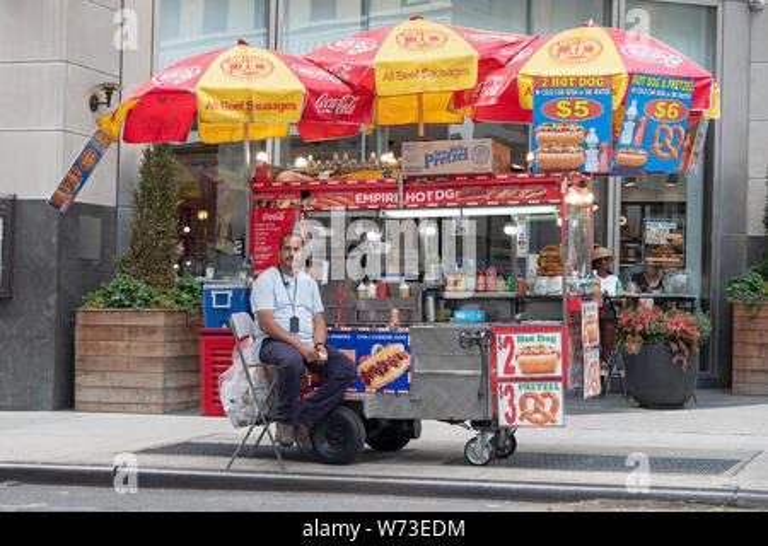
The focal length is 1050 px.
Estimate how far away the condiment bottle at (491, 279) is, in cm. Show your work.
Endpoints: (491, 265), (491, 291)
Real size ≈ 21.6 cm
Apparent size = 291 - 265 = 26 px
Depth = focal length · real size / apparent size = 1050 · 21.6 / 26 = 872.3 cm
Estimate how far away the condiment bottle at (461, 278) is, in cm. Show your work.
Endpoints: (461, 265), (461, 291)
Real size ≈ 21.3 cm
Apparent size = 291 - 265 = 26 px
Depth = focal length · real size / apparent size = 1050 · 21.3 / 26 = 860.2 cm
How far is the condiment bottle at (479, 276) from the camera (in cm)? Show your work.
Endpoints: (481, 266), (480, 291)
Real size ≈ 21.3 cm
Apparent size = √((481 - 480)² + (291 - 266)²) = 25 px
Depth = focal length · real size / apparent size = 1050 · 21.3 / 25 = 894.6 cm
